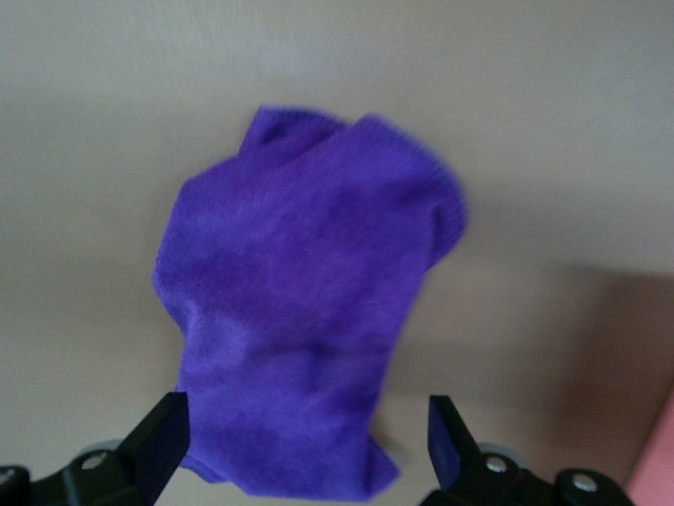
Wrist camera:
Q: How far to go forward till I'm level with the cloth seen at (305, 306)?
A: Approximately 4.5cm.
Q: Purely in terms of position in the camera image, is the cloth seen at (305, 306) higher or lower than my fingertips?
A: Higher.
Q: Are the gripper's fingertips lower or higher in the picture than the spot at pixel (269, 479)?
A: Higher.
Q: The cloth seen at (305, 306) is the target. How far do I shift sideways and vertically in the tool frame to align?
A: 0.6cm to the left / 2.9cm up.
